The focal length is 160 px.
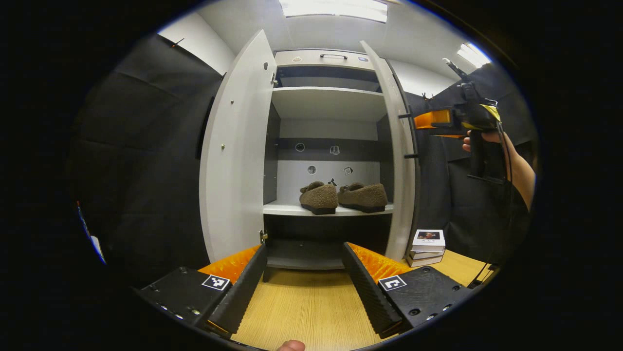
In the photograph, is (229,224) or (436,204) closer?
(229,224)

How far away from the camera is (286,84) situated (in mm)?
606

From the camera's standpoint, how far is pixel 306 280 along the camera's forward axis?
0.49 metres

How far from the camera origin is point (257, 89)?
1.074ft

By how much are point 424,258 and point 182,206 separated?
1104mm

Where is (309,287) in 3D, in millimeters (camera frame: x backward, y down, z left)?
(-449, 470, 4)

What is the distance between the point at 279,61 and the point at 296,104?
0.803 ft

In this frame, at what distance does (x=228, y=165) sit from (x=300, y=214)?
267 mm

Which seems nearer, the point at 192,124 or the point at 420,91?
the point at 192,124

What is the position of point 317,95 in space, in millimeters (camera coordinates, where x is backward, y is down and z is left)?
(-490, -333, -26)

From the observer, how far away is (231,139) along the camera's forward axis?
0.810 feet

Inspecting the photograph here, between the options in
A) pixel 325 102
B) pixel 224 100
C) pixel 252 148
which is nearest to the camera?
pixel 224 100

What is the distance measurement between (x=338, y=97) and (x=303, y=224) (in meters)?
0.63

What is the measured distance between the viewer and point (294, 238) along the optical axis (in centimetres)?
68.9

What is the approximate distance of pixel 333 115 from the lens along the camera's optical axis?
0.65 meters

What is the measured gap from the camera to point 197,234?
25.50 inches

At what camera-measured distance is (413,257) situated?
38.7cm

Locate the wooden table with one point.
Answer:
[306,307]
